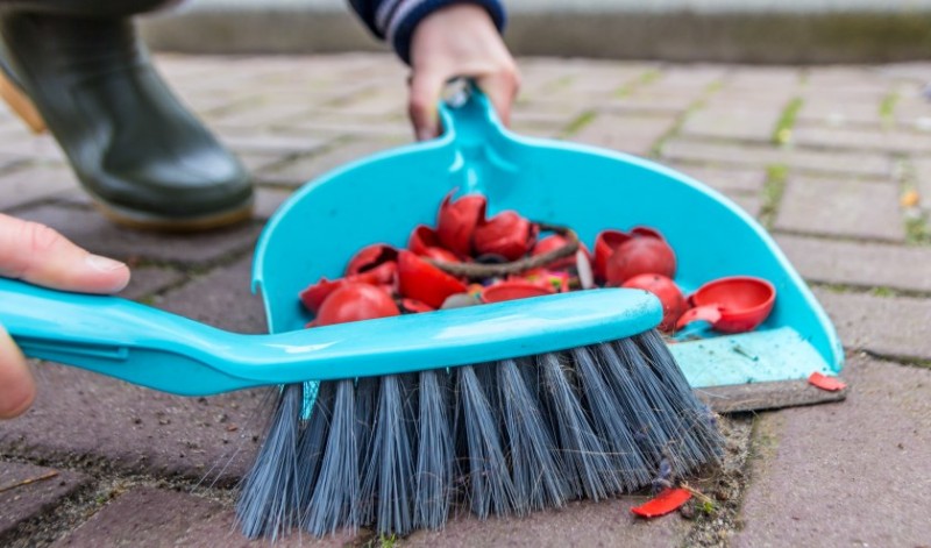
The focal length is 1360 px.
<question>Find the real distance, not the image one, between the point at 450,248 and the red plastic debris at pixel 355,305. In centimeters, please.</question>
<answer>8.1 cm</answer>
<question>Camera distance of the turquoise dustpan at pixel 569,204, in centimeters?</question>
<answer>59.8 cm</answer>
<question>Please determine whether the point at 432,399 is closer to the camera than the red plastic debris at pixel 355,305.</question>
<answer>Yes</answer>
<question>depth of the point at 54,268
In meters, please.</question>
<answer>0.428 m</answer>
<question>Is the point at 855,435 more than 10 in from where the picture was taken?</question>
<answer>Yes</answer>
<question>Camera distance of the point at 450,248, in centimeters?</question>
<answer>58.5 cm</answer>
